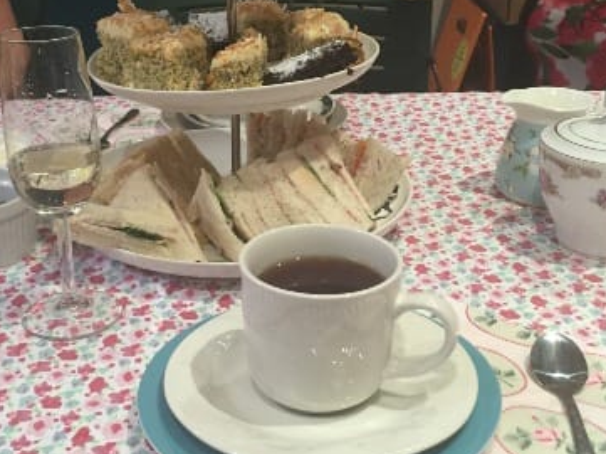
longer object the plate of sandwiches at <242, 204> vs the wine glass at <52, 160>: plate of sandwiches
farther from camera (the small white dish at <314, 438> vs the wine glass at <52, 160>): wine glass
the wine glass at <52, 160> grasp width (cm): 5.9
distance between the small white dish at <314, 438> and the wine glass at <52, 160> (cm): 26.5
